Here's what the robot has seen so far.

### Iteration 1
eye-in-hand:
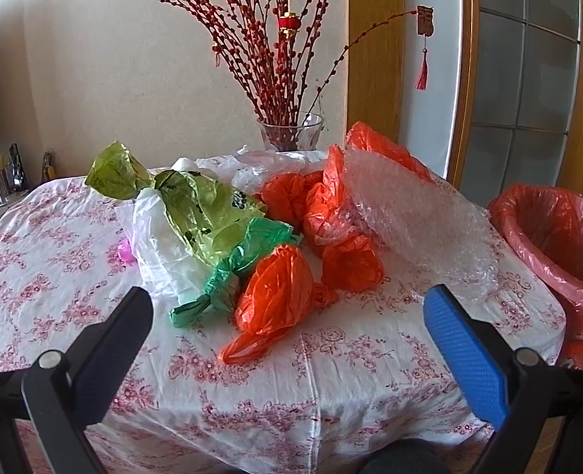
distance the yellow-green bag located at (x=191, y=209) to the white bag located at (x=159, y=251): 2.1 inches
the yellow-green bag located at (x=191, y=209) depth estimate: 12.1 inches

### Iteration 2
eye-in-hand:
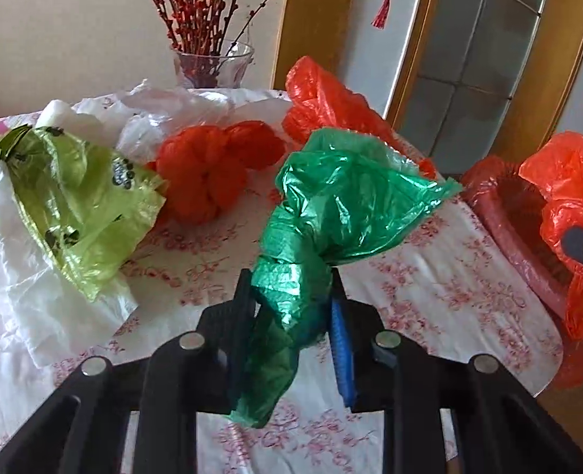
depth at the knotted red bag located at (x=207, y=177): 7.9 inches
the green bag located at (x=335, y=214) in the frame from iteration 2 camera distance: 4.6 inches
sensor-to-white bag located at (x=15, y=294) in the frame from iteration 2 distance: 5.0 inches

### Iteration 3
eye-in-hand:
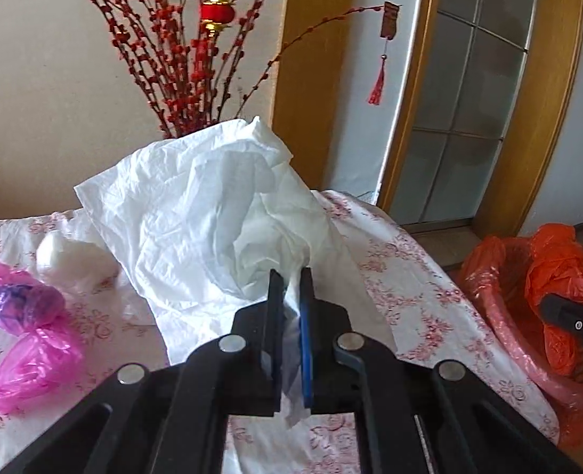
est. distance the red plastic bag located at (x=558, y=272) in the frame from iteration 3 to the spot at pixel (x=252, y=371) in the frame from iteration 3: 8.1 inches
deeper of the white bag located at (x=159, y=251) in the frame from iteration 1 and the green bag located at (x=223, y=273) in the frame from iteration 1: The white bag
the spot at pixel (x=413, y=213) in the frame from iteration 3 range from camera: 61.3 inches
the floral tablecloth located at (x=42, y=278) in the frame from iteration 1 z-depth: 10.7 inches
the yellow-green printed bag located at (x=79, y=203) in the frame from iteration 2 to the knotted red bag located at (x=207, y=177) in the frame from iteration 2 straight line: 3.2 inches
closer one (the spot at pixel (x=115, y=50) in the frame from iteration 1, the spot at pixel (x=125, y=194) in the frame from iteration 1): The spot at pixel (x=125, y=194) in the frame from iteration 1
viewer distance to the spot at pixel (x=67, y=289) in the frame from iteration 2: 5.9 inches
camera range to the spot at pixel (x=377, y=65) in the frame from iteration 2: 31.1 inches
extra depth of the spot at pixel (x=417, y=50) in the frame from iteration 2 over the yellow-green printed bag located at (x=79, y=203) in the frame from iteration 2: 23.8 inches
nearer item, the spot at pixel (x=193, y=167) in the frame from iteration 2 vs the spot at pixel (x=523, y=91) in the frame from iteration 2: The spot at pixel (x=193, y=167) in the frame from iteration 2
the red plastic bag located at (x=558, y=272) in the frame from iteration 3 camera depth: 6.4 inches
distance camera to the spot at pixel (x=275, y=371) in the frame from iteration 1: 8.4 inches
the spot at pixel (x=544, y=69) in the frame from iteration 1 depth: 41.4 inches
